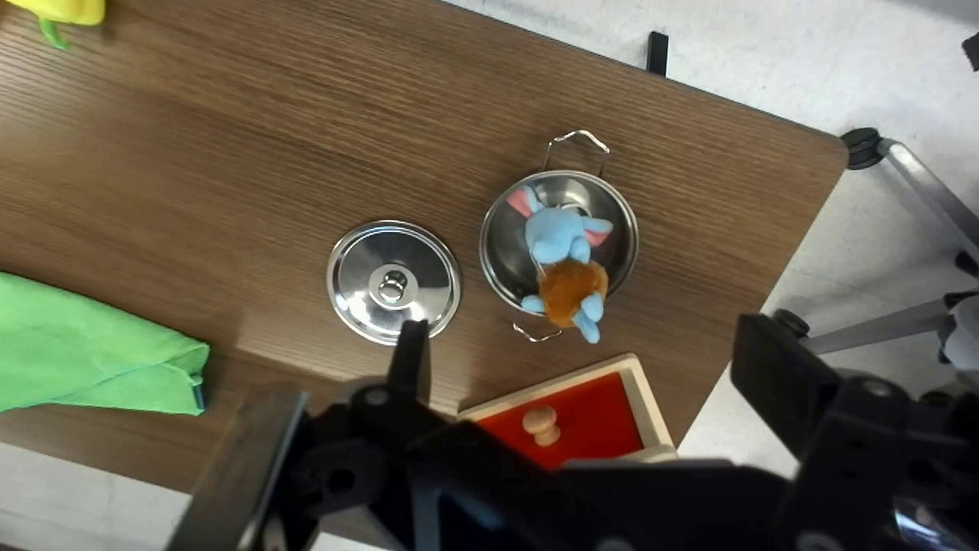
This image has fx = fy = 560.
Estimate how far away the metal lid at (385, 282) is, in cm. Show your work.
Physical span ~ 9.8 cm
Edges: (329, 295), (457, 266)
Span in pixels = sqrt((457 - 329)**2 + (295 - 266)**2) = 131 px
Depth = focal length * physical span / span in pixels = 560 * 9.8 / 131 = 41.9 cm
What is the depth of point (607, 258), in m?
0.388
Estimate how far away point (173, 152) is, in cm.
38.3
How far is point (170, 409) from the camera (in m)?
0.459
